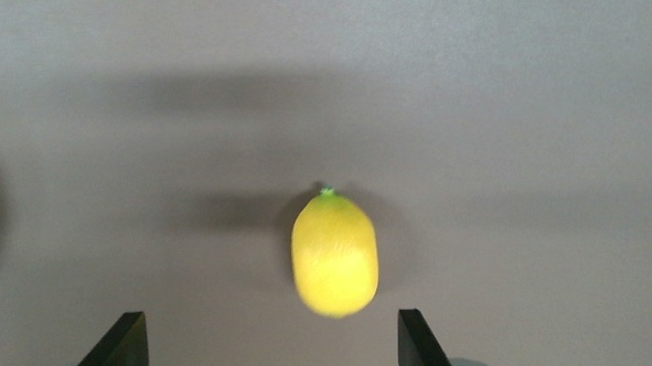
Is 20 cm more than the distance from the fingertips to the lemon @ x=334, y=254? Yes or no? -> yes
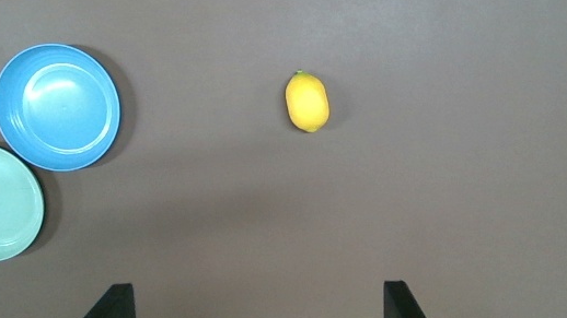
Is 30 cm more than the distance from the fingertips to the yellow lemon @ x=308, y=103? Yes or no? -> no
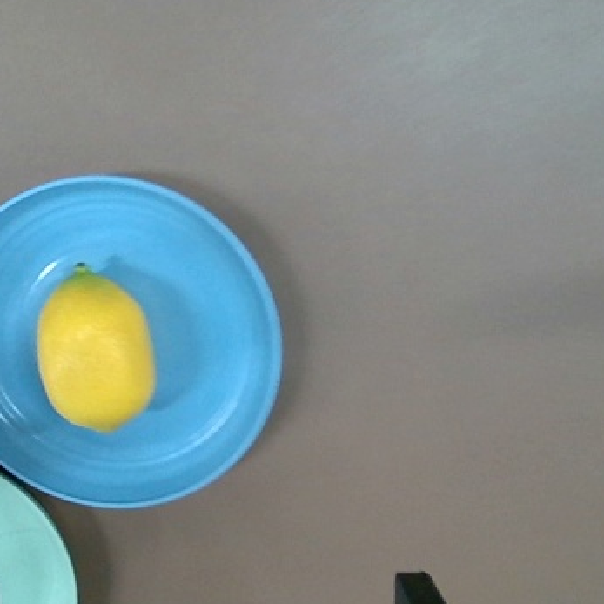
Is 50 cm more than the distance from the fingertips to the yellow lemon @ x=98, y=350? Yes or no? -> yes
